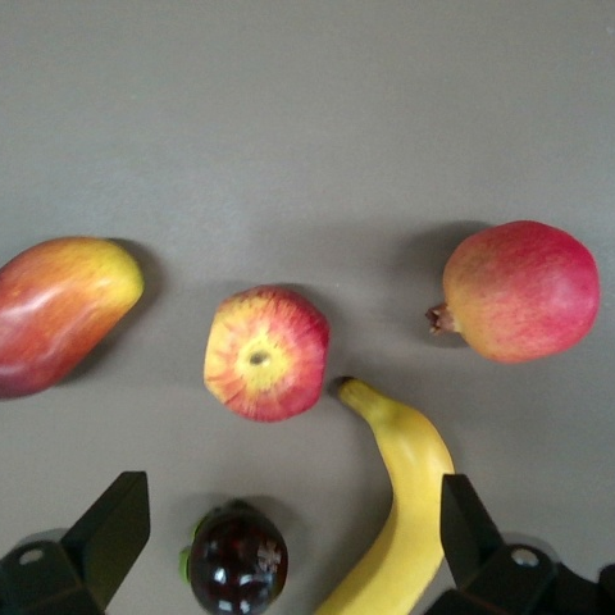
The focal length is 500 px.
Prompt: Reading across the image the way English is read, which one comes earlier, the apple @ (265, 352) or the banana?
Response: The apple.

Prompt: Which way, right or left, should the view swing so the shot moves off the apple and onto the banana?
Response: Right.

